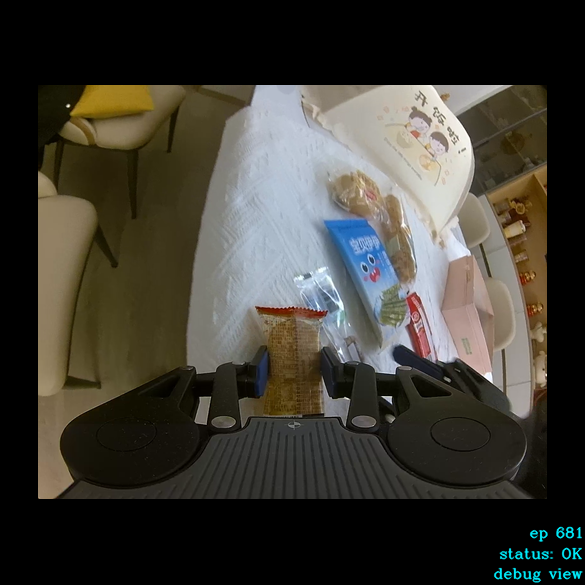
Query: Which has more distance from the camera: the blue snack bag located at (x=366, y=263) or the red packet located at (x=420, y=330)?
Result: The red packet
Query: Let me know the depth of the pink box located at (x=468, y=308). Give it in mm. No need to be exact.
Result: 345 mm
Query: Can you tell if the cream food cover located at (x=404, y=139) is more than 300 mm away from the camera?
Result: Yes
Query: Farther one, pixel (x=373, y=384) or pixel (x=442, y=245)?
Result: Pixel (x=442, y=245)
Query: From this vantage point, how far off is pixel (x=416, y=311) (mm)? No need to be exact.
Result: 307 mm
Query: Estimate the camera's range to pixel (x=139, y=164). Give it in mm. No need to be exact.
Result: 894 mm
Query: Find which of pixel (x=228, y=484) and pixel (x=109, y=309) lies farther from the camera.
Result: Pixel (x=109, y=309)
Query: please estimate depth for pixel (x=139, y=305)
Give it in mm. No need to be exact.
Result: 793 mm
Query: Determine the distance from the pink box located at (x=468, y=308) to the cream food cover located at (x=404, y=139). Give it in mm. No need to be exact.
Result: 356 mm
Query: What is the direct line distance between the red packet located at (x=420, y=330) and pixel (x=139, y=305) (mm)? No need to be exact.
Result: 923 mm
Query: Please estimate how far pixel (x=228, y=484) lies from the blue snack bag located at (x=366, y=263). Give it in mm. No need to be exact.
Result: 242 mm
